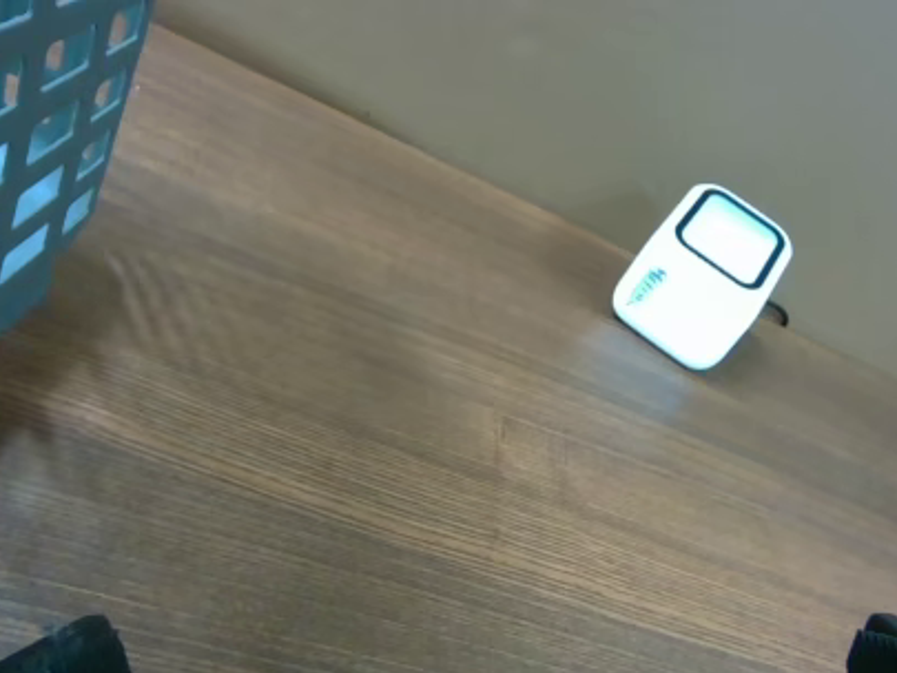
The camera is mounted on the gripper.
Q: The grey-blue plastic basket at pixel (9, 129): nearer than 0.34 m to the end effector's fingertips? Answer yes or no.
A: yes
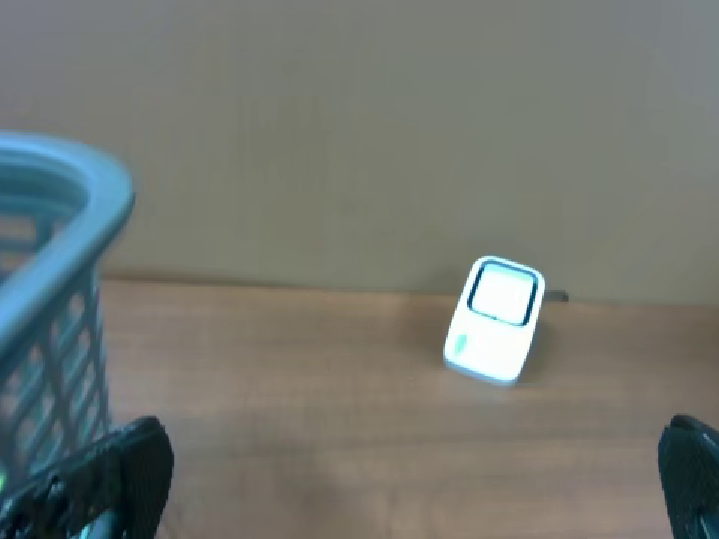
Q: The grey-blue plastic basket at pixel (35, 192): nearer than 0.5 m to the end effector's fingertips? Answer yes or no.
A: yes
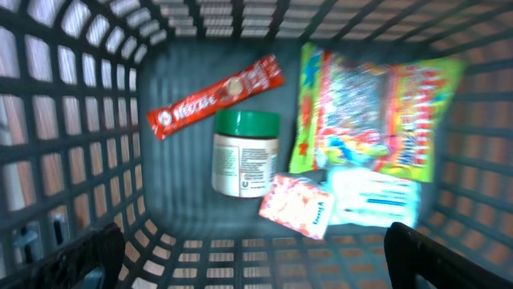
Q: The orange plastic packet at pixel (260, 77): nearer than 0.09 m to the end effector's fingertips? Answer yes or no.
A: no
